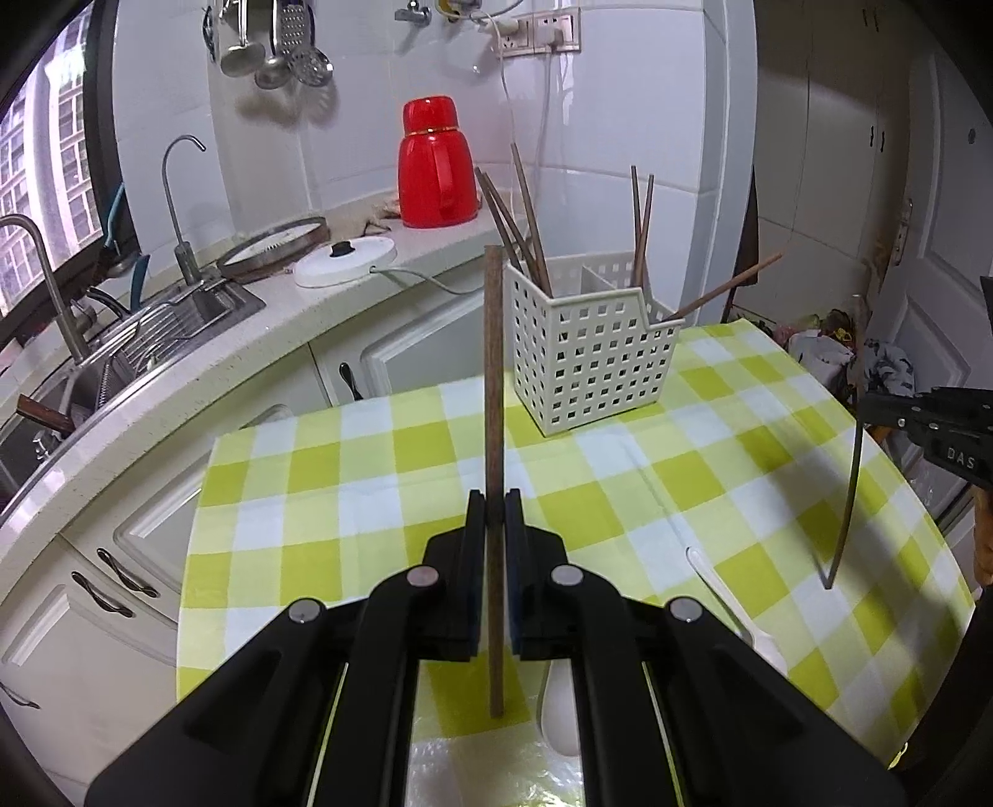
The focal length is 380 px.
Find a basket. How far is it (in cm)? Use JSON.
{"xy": [594, 348], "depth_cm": 31.0}
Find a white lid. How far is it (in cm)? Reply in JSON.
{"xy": [315, 270], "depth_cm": 44.1}
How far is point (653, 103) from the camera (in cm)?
38.4
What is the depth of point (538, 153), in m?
0.559
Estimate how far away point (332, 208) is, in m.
0.704
